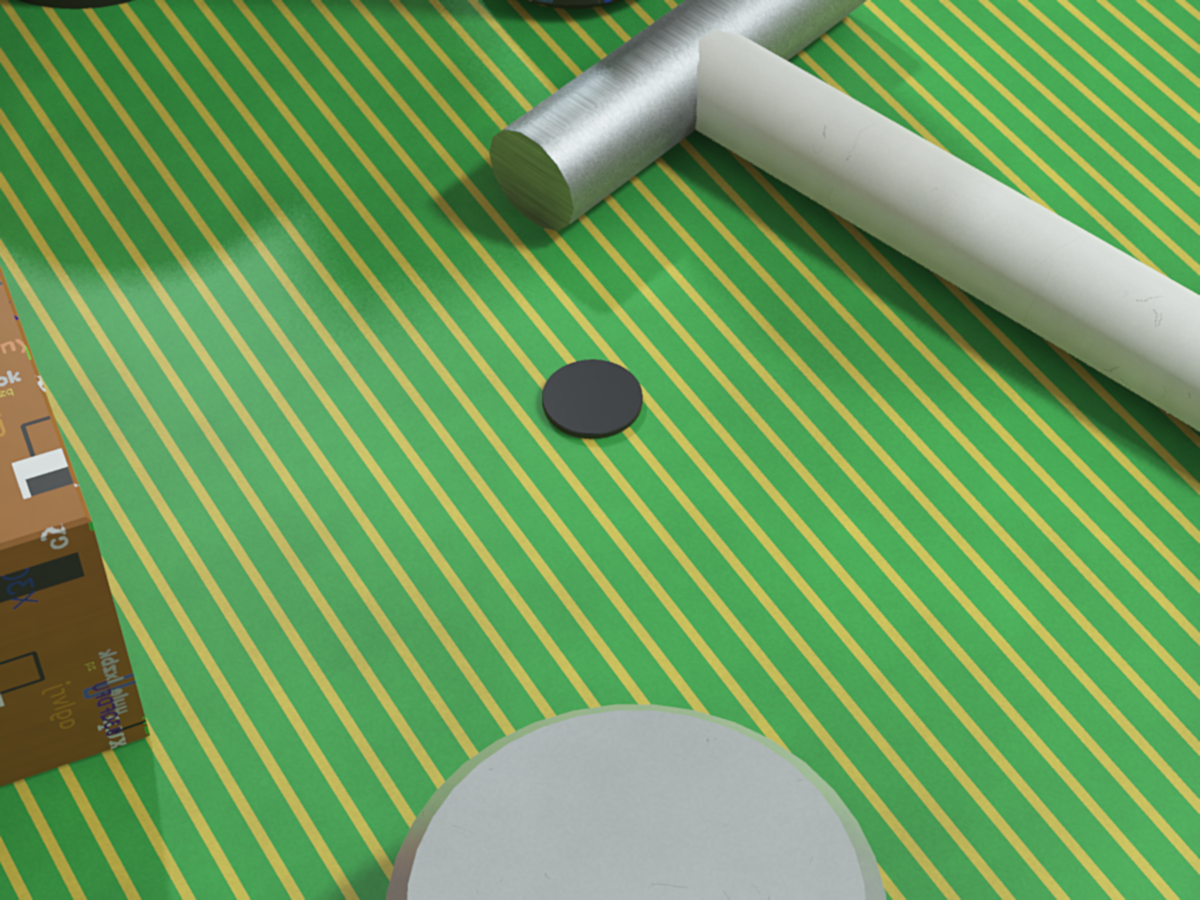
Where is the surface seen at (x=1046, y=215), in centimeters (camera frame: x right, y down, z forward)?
(9.8, -5.1, 51.2)

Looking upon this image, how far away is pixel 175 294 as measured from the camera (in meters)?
0.532

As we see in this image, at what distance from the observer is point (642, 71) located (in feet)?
1.777

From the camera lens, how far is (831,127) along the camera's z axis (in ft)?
1.743

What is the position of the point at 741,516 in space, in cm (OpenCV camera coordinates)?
(3.0, 1.4, 48.9)

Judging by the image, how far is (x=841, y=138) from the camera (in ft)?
1.737

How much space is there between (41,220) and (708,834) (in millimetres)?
243

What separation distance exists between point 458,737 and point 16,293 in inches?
6.33

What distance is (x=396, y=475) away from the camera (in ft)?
1.629

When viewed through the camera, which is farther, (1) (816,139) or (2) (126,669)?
(1) (816,139)

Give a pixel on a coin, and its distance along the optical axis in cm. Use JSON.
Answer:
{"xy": [592, 399], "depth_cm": 50.8}

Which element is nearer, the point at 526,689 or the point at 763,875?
the point at 763,875

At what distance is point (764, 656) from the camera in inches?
18.32

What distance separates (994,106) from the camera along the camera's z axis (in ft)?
1.878

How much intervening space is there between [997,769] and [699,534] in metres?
0.080

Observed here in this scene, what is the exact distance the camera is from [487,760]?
0.408 meters

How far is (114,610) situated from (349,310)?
12.6cm

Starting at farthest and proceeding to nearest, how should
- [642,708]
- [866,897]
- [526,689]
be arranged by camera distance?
1. [526,689]
2. [642,708]
3. [866,897]
